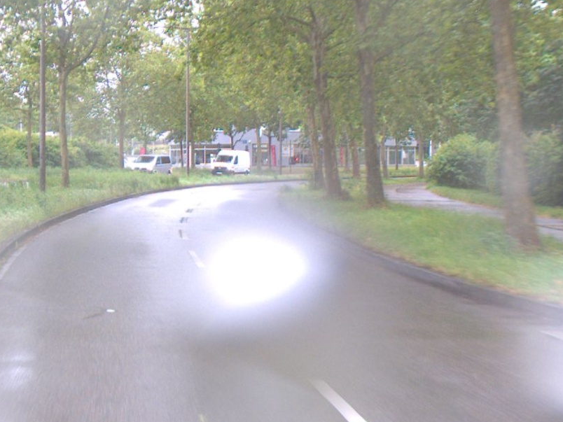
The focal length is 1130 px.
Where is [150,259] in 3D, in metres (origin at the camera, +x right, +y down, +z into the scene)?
(-2.05, 0.74, 17.72)

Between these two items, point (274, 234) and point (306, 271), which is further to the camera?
point (274, 234)

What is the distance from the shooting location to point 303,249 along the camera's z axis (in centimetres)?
2082

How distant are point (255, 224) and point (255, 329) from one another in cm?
1769

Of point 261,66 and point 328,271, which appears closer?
point 328,271

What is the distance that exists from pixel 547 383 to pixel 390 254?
10.2 m

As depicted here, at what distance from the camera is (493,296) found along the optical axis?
14041mm

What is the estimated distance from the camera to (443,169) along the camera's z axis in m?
69.0

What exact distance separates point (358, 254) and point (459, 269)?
4.79m

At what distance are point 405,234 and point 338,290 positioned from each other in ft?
18.3

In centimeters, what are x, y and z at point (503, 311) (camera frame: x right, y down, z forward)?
(254, 109, 1346)

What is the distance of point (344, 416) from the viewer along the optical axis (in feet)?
23.5

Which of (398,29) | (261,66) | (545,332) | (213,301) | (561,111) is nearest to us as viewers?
(545,332)

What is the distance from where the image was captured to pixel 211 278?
1511 cm

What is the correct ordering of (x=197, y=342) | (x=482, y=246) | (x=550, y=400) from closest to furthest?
(x=550, y=400) → (x=197, y=342) → (x=482, y=246)

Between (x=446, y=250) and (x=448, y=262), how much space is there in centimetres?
121

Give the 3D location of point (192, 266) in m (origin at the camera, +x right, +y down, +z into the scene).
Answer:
(-1.31, 0.79, 16.60)

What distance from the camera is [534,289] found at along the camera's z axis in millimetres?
13666

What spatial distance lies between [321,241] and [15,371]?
1449 cm

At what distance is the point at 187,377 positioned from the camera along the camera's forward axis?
8169mm

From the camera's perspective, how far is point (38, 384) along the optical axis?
775 centimetres

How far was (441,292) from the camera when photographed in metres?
14.4

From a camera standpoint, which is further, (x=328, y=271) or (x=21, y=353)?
(x=328, y=271)
